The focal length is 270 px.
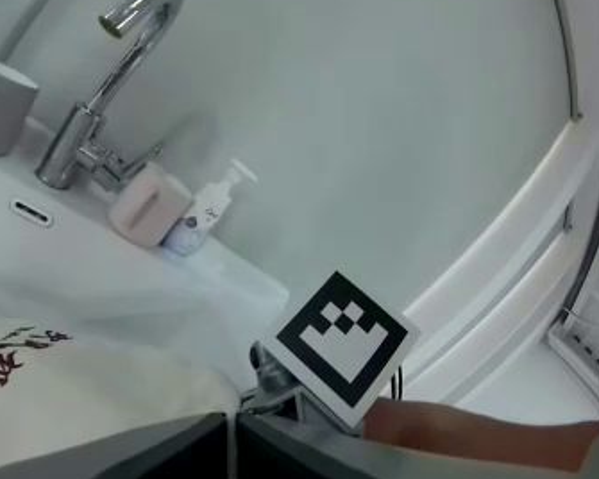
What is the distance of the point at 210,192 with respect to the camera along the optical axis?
0.37 m

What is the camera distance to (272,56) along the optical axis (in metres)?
0.51

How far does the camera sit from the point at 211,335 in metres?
0.36

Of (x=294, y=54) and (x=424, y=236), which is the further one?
(x=424, y=236)

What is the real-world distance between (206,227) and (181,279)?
8.6 cm

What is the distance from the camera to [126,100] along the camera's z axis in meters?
0.41

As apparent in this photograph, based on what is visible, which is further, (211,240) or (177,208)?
(211,240)

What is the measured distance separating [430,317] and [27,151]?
4.763 ft

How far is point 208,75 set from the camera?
18.30 inches

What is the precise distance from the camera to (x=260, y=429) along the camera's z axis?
8.1 centimetres

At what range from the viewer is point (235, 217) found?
0.62 metres

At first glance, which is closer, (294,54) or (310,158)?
(294,54)

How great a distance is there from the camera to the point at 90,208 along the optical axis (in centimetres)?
28.0

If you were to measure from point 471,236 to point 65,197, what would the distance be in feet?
4.76

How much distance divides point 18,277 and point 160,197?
0.683ft

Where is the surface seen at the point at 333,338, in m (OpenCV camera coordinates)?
(0.018, 0.047, 0.127)

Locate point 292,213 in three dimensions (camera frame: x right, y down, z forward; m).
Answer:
(-0.017, -0.066, 0.699)

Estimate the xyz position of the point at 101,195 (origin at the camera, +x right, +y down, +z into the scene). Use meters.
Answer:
(-0.275, -0.073, 0.317)

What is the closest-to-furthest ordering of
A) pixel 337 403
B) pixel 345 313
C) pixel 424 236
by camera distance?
pixel 337 403 < pixel 345 313 < pixel 424 236

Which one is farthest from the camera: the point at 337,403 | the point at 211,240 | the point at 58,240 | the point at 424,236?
the point at 424,236

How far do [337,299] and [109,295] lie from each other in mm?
315

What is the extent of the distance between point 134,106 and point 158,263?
0.32 metres

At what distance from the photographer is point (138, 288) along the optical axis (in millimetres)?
319
